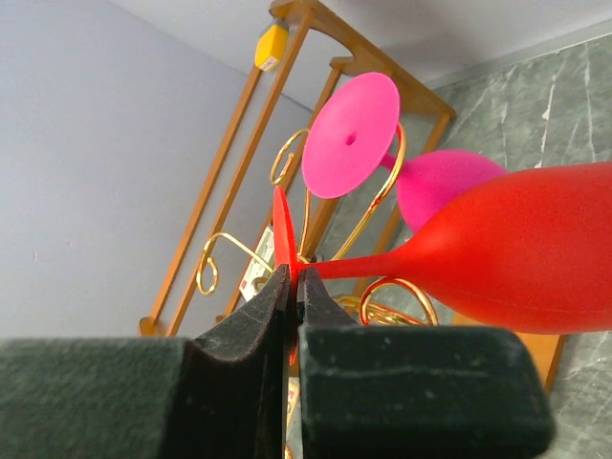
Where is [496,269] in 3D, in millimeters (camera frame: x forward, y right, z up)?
(149, 73, -17)

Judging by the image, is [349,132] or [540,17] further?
[540,17]

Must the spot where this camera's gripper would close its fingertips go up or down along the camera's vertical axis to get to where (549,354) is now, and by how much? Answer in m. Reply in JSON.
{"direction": "down", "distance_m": 0.114}

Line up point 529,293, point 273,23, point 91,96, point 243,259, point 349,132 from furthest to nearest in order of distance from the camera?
point 243,259, point 91,96, point 273,23, point 349,132, point 529,293

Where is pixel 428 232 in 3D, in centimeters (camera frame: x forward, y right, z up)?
(16.6, 5.1, -0.3)

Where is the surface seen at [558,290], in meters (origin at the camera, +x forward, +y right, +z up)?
(0.145, 0.096, -0.025)

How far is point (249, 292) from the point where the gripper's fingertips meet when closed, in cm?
42.7

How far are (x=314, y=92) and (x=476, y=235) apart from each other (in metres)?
0.727

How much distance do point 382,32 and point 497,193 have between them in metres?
0.515

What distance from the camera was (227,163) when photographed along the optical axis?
20.31 inches

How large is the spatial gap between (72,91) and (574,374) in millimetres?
806

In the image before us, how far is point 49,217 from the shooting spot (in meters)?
0.614

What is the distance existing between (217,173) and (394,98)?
0.371 meters

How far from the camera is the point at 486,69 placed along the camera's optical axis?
57.0 cm

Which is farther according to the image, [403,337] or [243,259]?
[243,259]

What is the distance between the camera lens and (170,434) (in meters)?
0.029

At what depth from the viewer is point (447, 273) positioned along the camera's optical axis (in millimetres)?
158

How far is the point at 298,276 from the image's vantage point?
130mm

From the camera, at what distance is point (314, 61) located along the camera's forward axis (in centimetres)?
69.2

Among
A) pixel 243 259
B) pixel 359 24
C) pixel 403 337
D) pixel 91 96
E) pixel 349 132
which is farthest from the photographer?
pixel 243 259

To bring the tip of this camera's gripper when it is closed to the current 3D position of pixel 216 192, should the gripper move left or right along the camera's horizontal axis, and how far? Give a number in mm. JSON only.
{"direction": "left", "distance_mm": 130}

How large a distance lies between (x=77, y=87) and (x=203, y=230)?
0.356m

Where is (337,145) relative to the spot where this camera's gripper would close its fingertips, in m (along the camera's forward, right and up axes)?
(0.074, 0.017, 0.065)

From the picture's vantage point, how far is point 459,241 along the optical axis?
156 millimetres

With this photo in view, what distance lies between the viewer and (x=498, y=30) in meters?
0.520

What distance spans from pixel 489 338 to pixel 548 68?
58.6 centimetres

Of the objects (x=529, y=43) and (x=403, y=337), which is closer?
(x=403, y=337)
